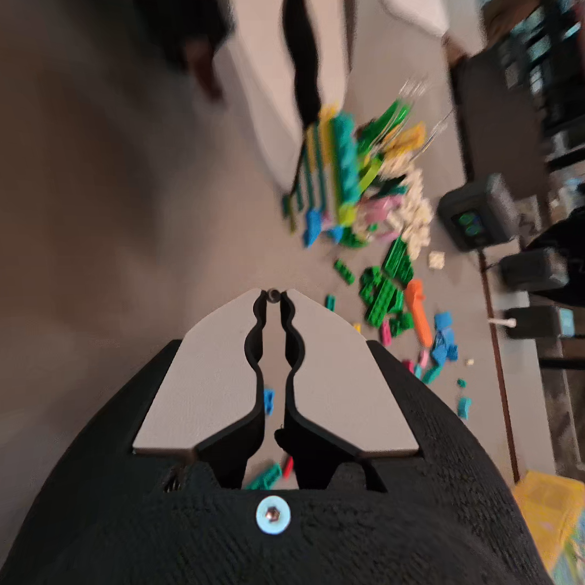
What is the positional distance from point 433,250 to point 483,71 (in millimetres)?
375

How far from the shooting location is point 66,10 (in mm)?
159

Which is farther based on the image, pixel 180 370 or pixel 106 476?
pixel 180 370

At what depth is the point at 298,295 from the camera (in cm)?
12.0

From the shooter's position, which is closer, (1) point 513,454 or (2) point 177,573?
(2) point 177,573

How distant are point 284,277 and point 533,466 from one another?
0.530m

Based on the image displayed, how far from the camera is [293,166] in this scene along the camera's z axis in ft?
0.413

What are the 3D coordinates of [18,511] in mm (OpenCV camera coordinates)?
(-117, 93, 111)

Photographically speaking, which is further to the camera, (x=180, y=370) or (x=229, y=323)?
(x=229, y=323)

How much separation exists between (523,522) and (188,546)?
5.8cm

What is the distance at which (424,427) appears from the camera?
0.069 m

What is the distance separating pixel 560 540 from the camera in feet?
1.033

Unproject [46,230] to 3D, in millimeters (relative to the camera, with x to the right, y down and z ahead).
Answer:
(-119, -29, 136)

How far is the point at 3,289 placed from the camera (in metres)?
0.122

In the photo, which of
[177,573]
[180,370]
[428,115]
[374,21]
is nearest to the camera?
[177,573]

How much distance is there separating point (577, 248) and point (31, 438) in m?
1.833

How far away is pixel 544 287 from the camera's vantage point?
470 mm

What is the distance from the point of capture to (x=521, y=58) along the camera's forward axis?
0.505 metres

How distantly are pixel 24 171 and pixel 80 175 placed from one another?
0.073 feet

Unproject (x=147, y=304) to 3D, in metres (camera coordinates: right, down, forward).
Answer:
(-0.081, 0.007, 0.158)

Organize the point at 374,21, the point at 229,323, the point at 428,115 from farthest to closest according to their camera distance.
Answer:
the point at 428,115, the point at 374,21, the point at 229,323

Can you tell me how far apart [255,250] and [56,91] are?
5.20 inches

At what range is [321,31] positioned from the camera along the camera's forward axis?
12.9cm
